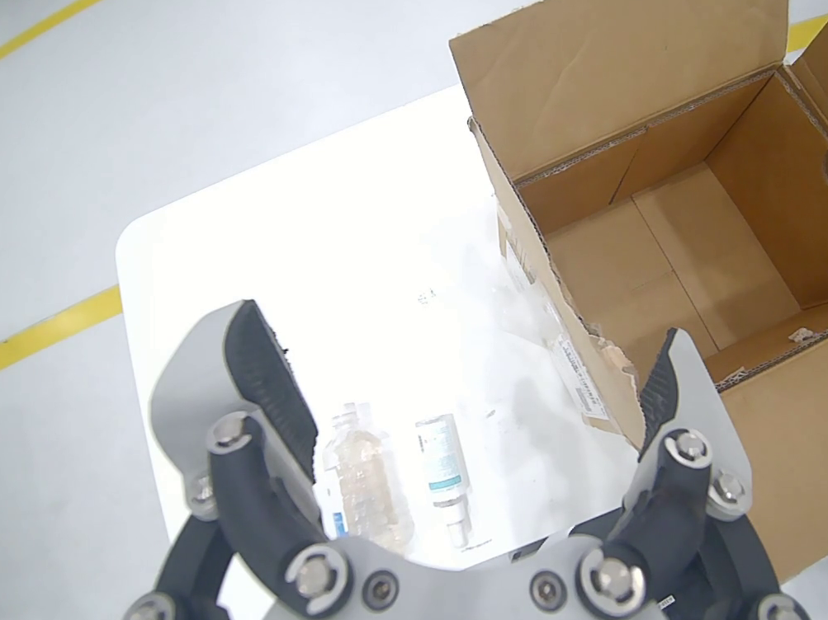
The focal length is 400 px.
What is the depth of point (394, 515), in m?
0.425
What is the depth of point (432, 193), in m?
0.533
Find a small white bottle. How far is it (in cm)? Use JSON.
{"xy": [437, 434], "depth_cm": 43.8}
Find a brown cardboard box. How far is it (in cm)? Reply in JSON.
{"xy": [676, 177], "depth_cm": 50.1}
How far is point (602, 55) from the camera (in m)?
0.314
